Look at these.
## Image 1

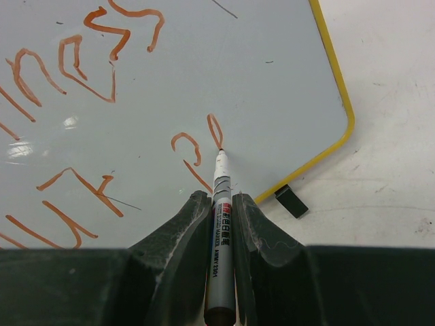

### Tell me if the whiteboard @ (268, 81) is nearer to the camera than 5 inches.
no

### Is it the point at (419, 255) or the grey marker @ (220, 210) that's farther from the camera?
the grey marker @ (220, 210)

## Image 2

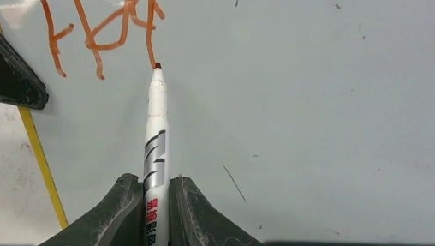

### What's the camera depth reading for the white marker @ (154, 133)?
5.6 inches

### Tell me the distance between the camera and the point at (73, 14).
6.6 inches

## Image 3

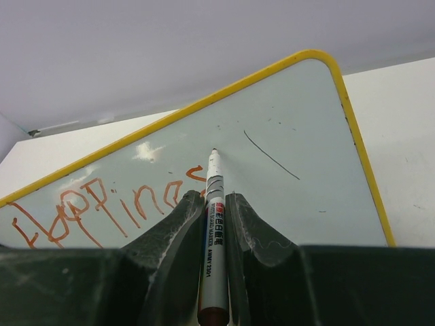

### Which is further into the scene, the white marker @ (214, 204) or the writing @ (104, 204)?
the writing

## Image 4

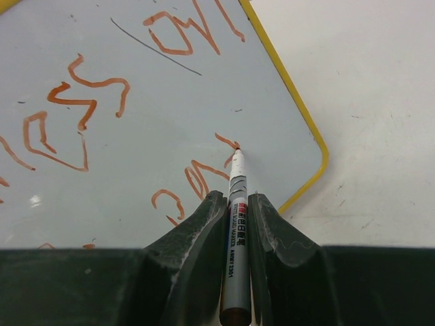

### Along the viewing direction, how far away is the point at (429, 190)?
8.7 inches

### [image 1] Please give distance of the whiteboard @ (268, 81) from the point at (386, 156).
5.0 inches

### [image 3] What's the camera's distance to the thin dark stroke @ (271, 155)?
8.4 inches

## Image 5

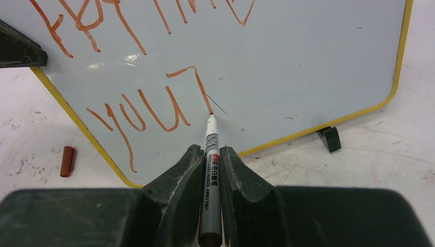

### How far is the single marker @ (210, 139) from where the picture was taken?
6.1 inches

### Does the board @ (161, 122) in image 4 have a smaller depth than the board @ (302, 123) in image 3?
yes

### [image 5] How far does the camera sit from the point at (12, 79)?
16.4 inches

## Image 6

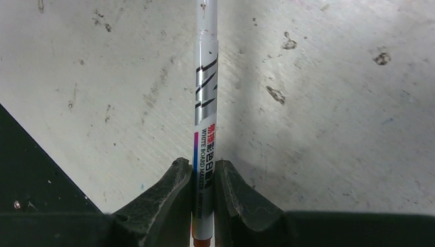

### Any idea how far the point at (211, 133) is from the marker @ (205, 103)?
0.5 inches

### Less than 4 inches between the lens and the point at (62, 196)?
no

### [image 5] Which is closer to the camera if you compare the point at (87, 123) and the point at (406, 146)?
the point at (87, 123)

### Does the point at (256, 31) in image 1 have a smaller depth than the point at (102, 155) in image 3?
yes

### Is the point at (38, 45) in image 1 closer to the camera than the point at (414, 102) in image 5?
yes

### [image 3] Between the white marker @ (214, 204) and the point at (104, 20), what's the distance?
20.0 inches

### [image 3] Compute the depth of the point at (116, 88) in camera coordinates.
25.6 inches

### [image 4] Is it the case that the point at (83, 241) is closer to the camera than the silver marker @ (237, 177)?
no

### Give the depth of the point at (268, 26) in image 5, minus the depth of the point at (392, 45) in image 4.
-4.8 inches

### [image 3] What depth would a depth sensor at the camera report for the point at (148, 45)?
21.2 inches

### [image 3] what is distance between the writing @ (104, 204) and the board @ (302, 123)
6.3 inches

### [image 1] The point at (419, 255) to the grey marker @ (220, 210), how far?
3.8 inches

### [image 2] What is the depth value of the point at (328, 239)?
10.0 inches

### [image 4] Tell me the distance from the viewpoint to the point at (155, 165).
7.3 inches

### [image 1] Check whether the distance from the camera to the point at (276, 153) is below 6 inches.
no

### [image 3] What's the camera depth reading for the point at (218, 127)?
8.2 inches

